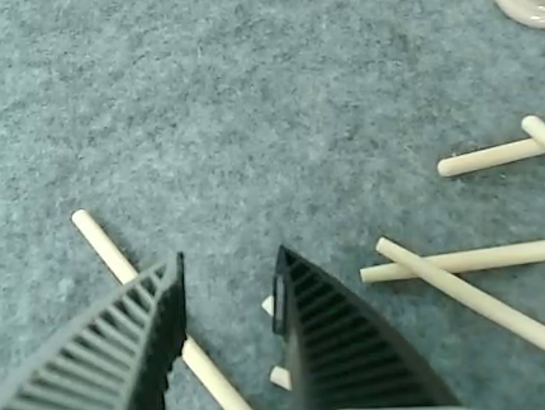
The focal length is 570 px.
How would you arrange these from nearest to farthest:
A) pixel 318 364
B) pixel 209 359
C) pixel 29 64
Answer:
pixel 318 364 → pixel 209 359 → pixel 29 64

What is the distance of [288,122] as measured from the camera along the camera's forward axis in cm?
17.6

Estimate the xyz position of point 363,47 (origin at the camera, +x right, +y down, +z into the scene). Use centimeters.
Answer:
(2.9, -5.0, 18.2)

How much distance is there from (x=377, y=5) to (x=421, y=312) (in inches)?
3.88

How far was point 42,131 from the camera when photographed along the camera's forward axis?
18.2cm

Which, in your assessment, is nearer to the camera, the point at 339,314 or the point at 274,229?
the point at 339,314

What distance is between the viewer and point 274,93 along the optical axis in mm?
180

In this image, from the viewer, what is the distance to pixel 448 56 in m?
0.18

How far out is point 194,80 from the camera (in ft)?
0.61

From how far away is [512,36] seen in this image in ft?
0.59

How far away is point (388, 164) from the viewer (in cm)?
16.8

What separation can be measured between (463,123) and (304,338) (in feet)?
0.32

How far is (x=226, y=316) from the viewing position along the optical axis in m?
0.16

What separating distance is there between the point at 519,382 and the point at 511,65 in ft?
0.29

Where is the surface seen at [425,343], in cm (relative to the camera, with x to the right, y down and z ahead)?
(3.8, 3.5, 15.2)

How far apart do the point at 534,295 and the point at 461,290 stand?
1.9 cm

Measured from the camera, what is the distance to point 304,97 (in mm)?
178

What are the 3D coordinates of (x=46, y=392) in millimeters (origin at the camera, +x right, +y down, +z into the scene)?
(-34, 28, 87)

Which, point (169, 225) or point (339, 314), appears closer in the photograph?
point (339, 314)

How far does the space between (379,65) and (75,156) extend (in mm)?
100

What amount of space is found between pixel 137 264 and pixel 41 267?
0.03m

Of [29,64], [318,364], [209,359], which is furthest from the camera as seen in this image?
[29,64]
